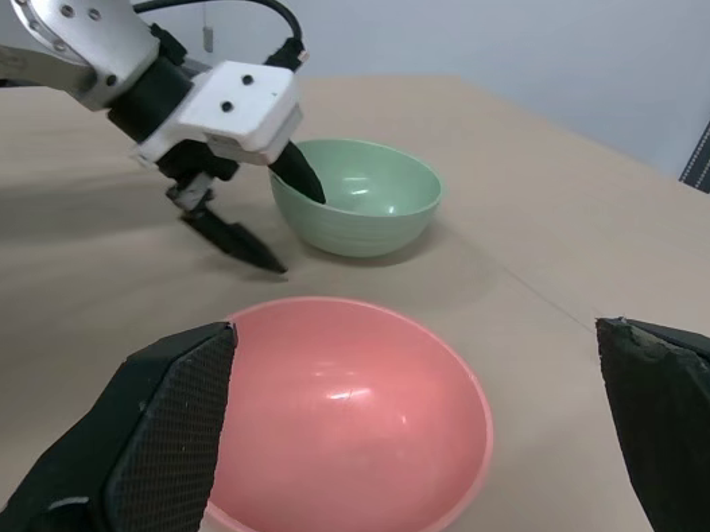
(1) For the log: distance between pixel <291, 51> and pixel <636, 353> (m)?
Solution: 0.290 meters
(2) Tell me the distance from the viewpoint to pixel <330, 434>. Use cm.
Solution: 25.7 centimeters
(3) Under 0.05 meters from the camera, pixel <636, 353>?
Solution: no
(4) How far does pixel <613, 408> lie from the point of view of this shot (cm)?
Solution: 9.3 centimeters
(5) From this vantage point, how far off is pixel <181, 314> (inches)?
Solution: 12.6 inches
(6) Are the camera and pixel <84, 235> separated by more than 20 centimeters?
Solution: yes
